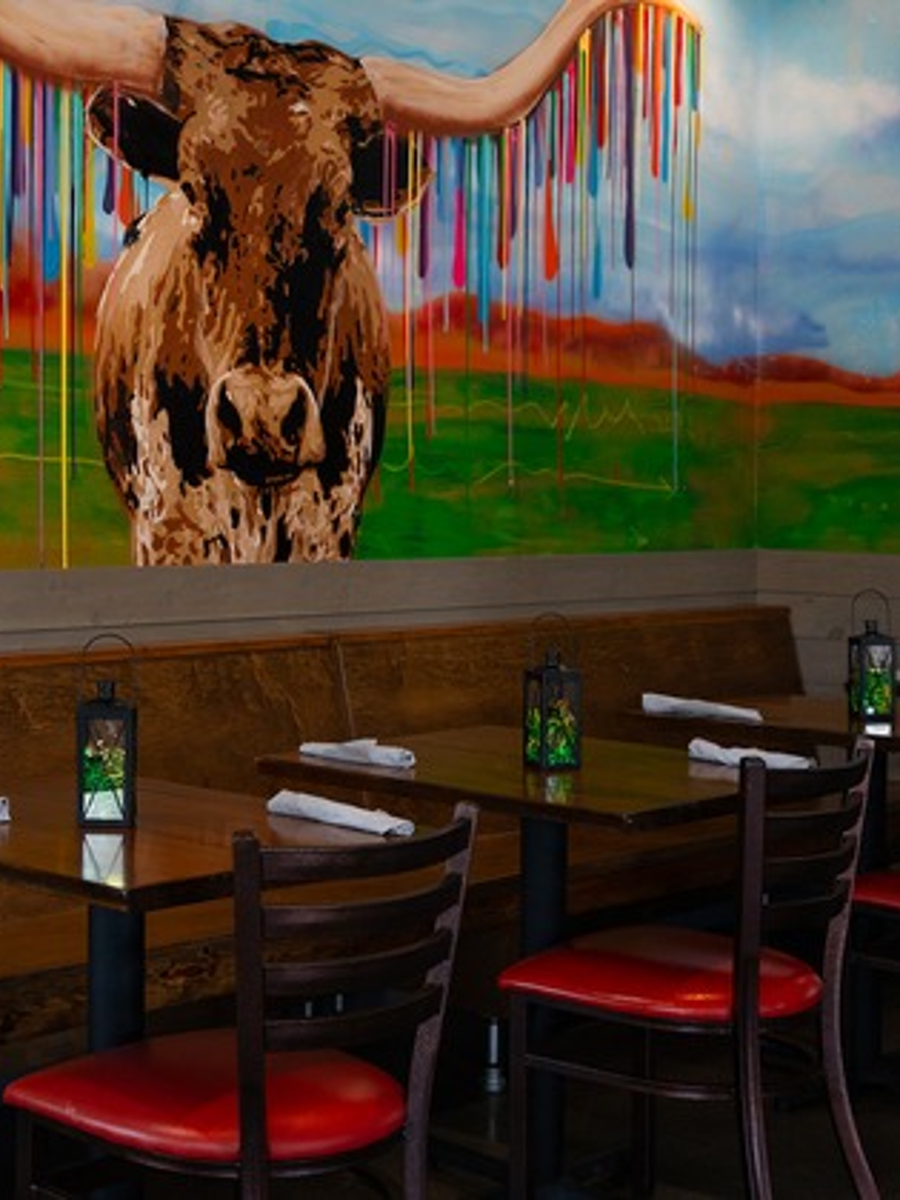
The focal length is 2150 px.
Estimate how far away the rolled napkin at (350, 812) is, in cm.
346.7
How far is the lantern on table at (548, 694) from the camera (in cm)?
405.9
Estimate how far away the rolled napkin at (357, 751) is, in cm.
401.6
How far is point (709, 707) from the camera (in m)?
4.754
